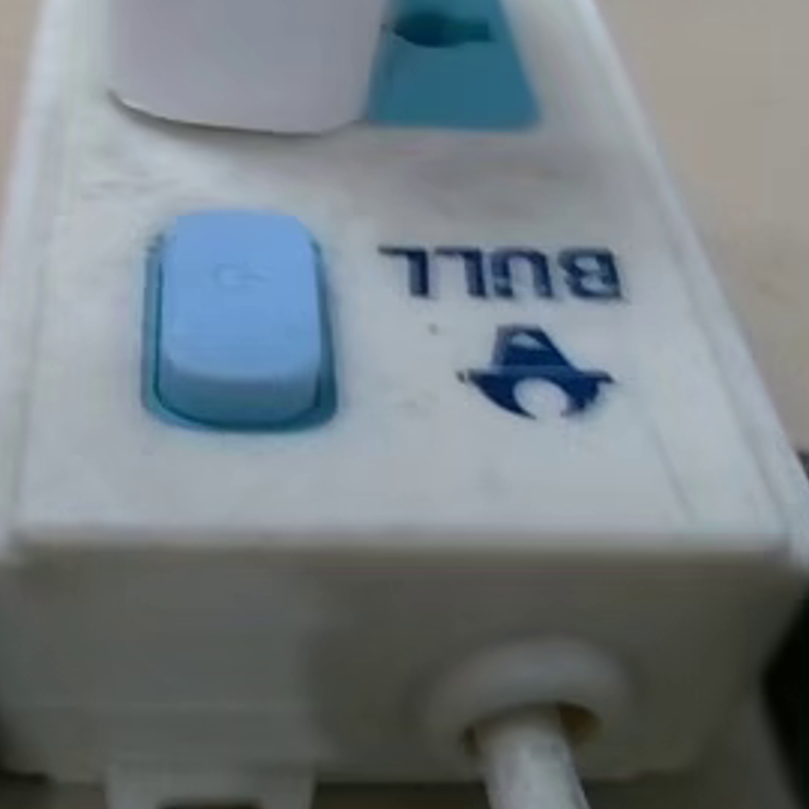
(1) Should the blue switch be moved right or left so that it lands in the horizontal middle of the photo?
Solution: right
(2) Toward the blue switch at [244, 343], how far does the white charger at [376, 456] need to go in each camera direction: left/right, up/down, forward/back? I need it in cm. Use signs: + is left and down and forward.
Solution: (0.8, -0.7, 0.1)
